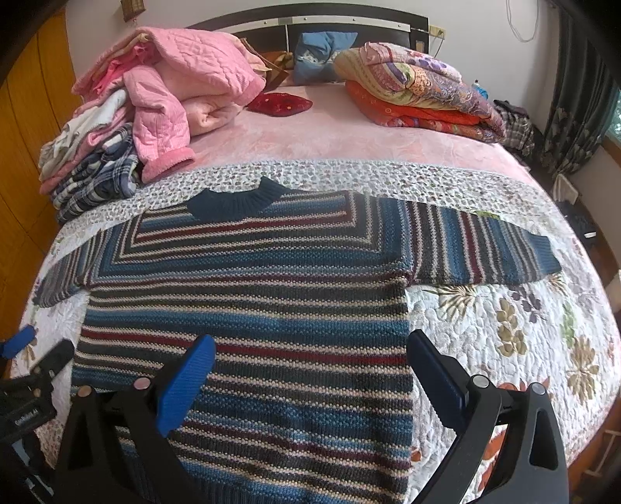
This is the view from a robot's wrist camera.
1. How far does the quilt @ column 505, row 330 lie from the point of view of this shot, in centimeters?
24
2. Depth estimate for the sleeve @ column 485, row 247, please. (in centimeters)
32
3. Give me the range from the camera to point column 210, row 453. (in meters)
0.18
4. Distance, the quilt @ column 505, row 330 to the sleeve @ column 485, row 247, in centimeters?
14
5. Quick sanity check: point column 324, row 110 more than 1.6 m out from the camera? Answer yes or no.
no
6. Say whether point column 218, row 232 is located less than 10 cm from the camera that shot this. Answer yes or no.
no
